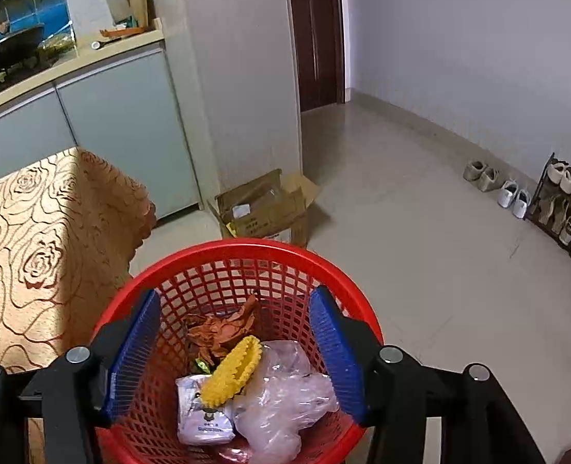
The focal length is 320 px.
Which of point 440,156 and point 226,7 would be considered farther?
point 440,156

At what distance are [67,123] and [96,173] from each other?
1.871 ft

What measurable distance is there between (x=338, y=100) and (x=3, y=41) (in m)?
2.118

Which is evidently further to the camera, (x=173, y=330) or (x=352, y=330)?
(x=173, y=330)

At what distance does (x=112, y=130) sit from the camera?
928 millimetres

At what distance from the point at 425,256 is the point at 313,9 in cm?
162.9

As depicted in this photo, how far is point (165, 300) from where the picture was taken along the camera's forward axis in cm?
26.4

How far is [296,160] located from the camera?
1.135 m

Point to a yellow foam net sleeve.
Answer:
(236, 370)

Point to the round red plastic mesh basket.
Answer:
(238, 251)

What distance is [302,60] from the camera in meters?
1.872

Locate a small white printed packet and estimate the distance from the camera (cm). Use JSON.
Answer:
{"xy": [200, 416], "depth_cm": 25.1}

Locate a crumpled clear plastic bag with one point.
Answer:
(280,398)

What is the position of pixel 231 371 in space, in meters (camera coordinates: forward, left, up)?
(0.226, 0.038, -0.107)

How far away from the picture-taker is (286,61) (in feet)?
2.852

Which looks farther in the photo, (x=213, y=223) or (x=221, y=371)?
(x=213, y=223)

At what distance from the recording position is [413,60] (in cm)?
162.7

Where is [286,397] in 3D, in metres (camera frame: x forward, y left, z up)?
(0.225, -0.005, -0.129)

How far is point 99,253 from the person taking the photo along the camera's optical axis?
366 millimetres

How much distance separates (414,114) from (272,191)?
1.324m

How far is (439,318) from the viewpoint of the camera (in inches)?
37.00
